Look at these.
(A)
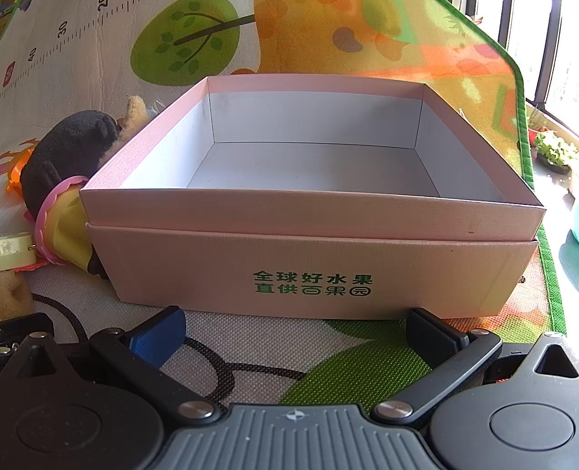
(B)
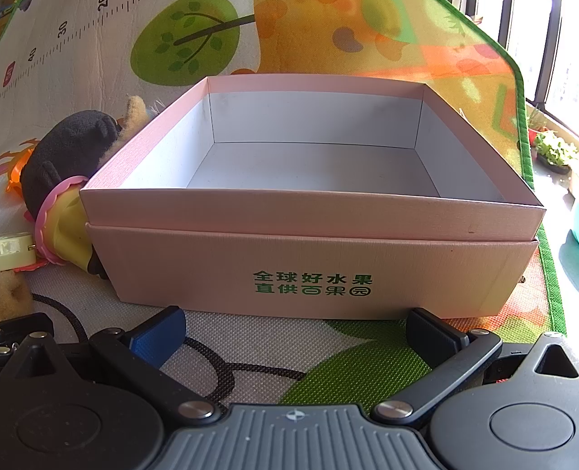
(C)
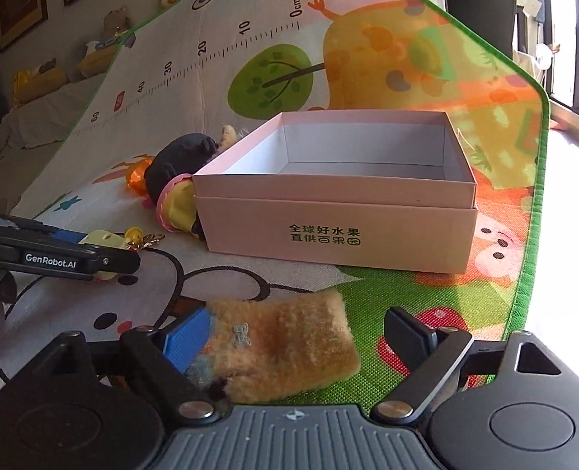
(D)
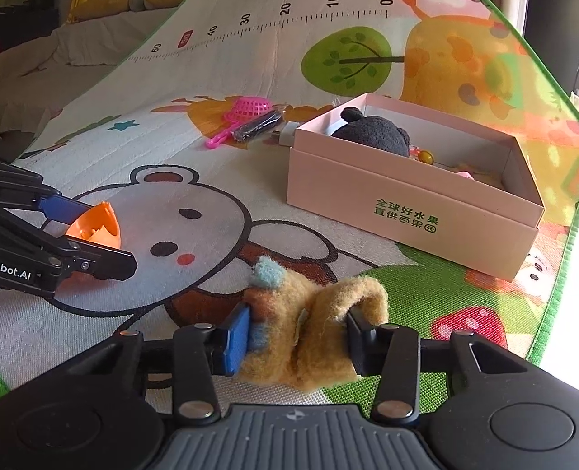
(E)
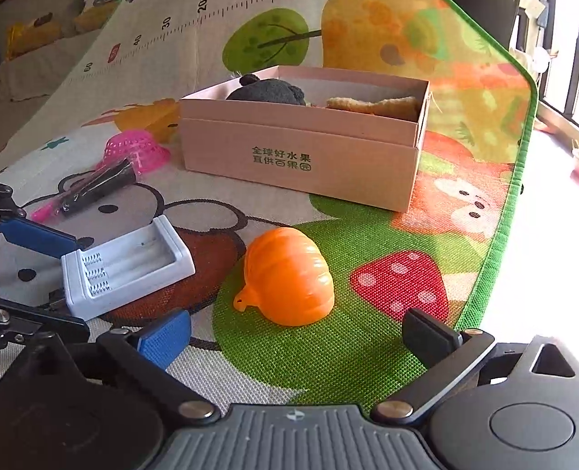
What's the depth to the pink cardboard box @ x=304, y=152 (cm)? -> 23.7
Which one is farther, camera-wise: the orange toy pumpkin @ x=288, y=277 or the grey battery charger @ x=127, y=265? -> grey battery charger
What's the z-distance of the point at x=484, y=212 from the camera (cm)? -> 23.7
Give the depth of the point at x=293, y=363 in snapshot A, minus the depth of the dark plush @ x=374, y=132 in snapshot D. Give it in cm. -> -12.4
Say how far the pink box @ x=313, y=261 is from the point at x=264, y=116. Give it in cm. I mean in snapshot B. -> 19.1
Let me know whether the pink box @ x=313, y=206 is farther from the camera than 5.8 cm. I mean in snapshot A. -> yes
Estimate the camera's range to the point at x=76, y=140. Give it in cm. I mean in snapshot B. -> 17.3
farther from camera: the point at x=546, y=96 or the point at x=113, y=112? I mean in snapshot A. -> point at x=546, y=96
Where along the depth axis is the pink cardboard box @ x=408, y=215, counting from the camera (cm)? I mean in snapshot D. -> 23.5
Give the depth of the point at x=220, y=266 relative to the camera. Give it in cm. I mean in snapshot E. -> 19.3
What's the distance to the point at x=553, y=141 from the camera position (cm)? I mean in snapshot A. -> 132.5
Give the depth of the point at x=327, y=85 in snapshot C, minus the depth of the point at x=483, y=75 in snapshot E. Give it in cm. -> 8.9
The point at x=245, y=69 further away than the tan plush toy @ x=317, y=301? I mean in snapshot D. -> yes
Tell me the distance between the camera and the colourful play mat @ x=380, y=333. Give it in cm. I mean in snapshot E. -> 15.1
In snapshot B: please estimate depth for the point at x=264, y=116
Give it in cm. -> 27.9
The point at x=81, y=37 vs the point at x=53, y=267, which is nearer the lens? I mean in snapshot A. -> point at x=53, y=267
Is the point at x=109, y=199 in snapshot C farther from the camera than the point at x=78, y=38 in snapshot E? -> no
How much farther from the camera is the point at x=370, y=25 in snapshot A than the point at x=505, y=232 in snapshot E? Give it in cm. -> 13.4
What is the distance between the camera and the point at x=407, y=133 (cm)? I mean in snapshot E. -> 20.0
